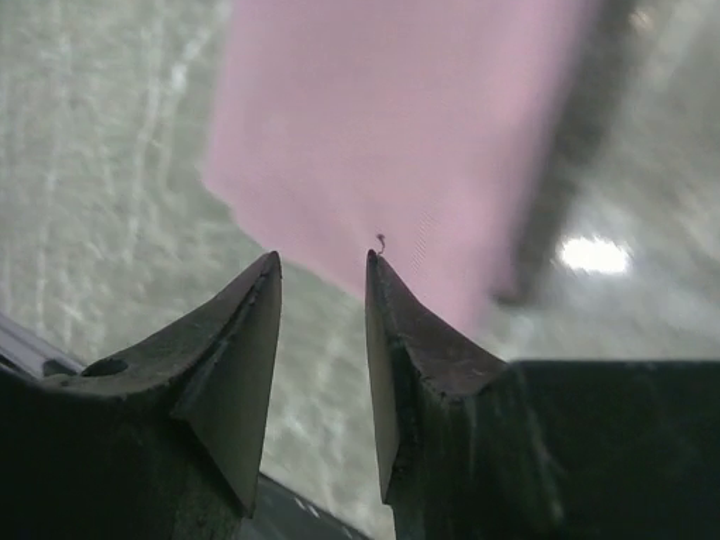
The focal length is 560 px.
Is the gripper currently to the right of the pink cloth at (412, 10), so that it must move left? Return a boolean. false
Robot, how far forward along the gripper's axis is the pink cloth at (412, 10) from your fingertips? 124 mm
